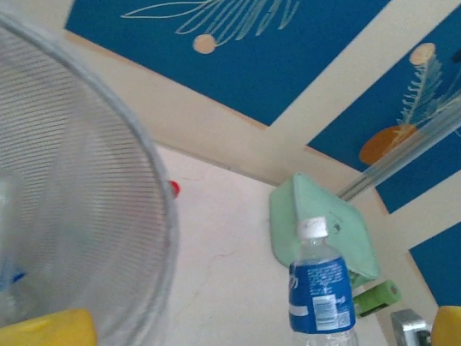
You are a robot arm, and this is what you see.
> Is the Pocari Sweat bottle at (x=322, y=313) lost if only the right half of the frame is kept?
no
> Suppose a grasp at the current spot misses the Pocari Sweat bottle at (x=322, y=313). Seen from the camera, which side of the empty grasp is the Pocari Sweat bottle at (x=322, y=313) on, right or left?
right
